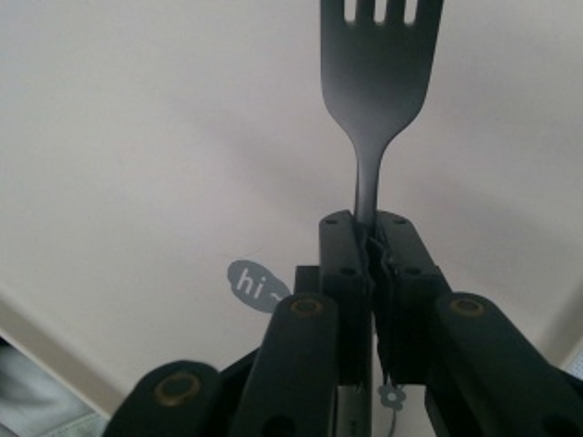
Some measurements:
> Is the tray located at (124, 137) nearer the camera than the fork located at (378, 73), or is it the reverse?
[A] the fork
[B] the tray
A
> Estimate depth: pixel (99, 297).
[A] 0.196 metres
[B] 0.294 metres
A
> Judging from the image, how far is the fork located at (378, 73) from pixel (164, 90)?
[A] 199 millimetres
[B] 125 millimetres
B
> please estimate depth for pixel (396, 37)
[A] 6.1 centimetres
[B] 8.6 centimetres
B
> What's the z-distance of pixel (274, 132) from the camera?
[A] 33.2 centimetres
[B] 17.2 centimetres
B
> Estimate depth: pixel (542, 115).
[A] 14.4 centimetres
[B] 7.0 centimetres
A
